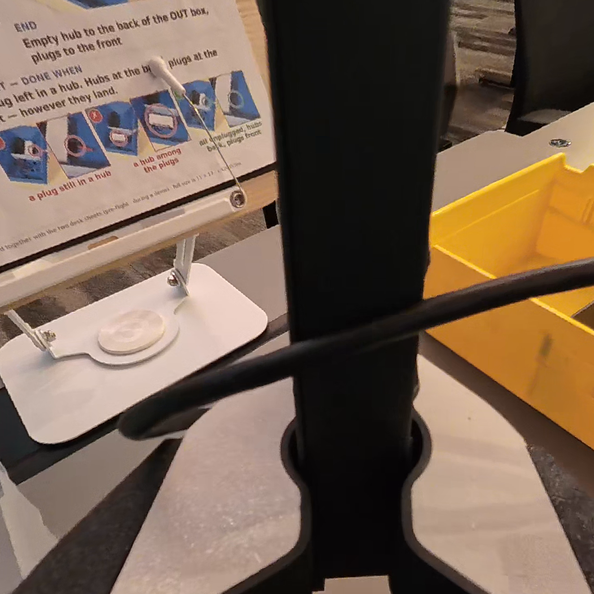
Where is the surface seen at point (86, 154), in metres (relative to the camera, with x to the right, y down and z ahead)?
(-0.125, -0.082, 0.330)

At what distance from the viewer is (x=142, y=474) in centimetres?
8.4

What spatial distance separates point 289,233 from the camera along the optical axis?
0.220ft

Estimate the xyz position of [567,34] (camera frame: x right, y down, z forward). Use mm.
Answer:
(695, -645, 1220)

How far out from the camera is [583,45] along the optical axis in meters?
1.26

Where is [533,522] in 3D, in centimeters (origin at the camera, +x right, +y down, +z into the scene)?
(4.0, 3.7, 6.5)

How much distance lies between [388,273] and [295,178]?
0.02 meters

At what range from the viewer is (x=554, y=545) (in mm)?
61

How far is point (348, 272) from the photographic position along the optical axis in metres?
0.07

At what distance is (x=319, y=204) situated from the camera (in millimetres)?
65

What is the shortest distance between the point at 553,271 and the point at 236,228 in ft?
7.02

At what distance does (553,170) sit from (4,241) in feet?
1.50

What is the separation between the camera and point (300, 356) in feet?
0.22

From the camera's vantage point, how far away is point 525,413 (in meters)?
0.33

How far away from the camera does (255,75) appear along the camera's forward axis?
380 millimetres
